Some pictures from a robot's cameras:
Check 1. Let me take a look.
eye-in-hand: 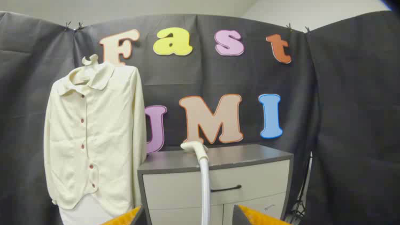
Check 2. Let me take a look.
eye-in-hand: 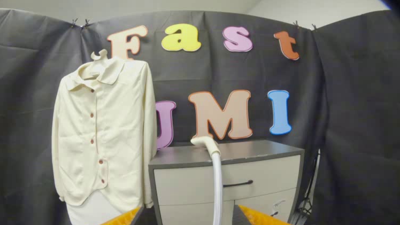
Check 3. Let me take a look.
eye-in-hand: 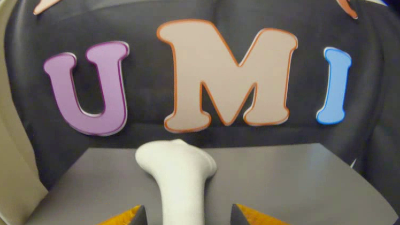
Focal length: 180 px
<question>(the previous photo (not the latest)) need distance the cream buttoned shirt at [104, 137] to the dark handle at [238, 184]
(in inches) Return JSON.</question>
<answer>{"estimate_in": 18.5}</answer>
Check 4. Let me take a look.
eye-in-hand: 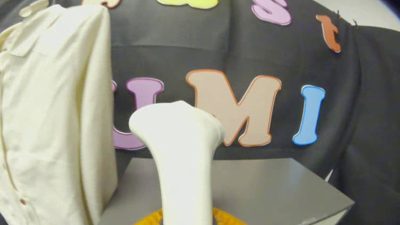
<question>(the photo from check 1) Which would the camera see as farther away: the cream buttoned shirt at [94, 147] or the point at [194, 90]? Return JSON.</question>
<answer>{"estimate": "point at [194, 90]"}</answer>
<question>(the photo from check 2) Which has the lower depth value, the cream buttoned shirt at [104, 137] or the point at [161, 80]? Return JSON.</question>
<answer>{"estimate": "cream buttoned shirt at [104, 137]"}</answer>
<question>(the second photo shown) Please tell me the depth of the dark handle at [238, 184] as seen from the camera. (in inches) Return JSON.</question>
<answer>{"estimate_in": 19.6}</answer>
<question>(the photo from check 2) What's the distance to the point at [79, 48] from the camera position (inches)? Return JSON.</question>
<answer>{"estimate_in": 34.1}</answer>
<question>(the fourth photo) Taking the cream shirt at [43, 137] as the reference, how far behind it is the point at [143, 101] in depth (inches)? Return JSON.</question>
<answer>{"estimate_in": 15.2}</answer>
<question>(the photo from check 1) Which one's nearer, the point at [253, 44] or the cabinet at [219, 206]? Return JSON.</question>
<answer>{"estimate": "cabinet at [219, 206]"}</answer>
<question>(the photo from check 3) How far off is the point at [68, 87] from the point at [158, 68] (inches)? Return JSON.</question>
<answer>{"estimate_in": 10.5}</answer>
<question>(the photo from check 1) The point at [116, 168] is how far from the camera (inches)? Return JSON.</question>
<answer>{"estimate_in": 19.2}</answer>
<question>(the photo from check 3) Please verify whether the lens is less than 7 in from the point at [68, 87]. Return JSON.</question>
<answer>{"estimate": false}</answer>
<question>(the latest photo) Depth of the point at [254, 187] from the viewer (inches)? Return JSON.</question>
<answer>{"estimate_in": 13.5}</answer>
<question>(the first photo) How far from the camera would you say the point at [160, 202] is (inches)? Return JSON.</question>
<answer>{"estimate_in": 18.4}</answer>
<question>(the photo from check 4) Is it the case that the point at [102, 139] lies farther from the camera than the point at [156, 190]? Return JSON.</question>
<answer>{"estimate": false}</answer>
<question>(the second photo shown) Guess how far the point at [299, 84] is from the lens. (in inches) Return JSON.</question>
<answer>{"estimate_in": 40.7}</answer>
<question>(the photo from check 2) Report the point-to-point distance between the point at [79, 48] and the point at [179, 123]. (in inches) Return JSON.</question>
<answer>{"estimate_in": 34.5}</answer>
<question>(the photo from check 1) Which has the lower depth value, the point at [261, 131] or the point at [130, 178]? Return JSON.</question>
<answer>{"estimate": "point at [130, 178]"}</answer>
